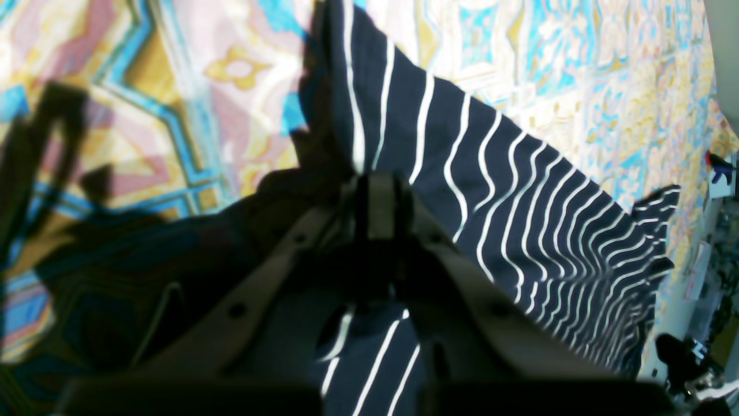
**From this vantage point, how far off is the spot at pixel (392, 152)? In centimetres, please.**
13.6 centimetres

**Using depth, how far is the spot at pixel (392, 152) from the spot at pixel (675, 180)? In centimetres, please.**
54.0 centimetres

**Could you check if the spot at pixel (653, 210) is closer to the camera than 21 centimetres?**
No

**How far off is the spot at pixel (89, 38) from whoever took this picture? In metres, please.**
0.078 metres

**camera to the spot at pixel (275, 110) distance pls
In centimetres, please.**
10.6 centimetres

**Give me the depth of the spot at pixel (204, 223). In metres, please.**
0.100 metres

